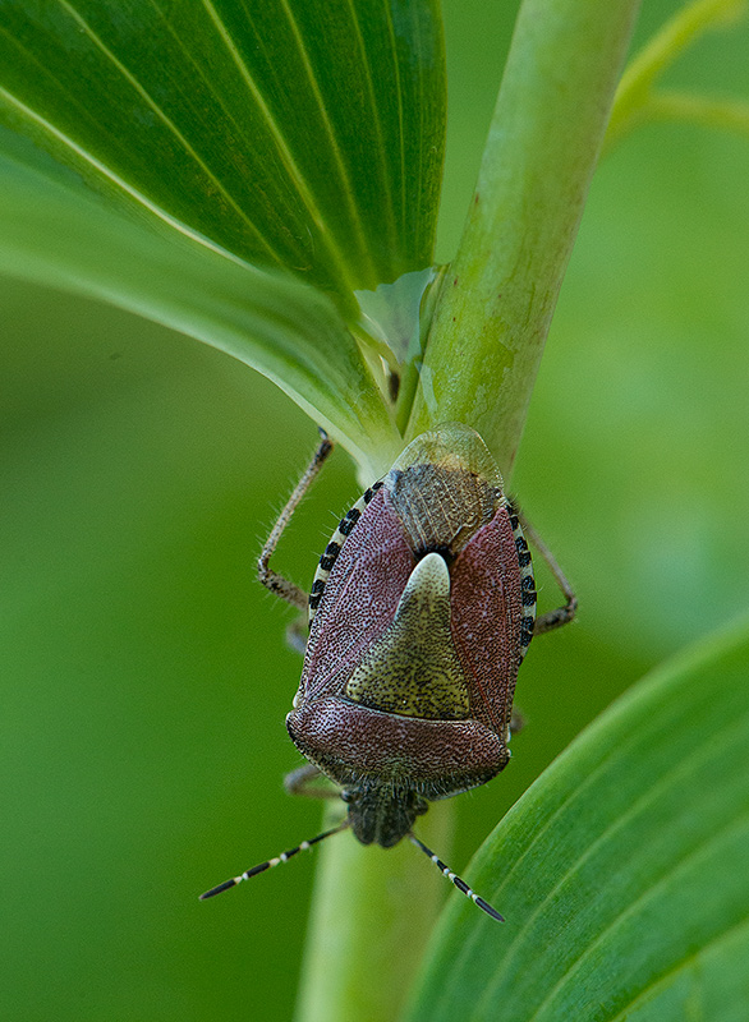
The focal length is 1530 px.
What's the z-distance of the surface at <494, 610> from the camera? 40 mm.
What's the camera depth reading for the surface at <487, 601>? 40 mm.
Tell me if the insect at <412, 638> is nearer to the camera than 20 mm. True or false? False.
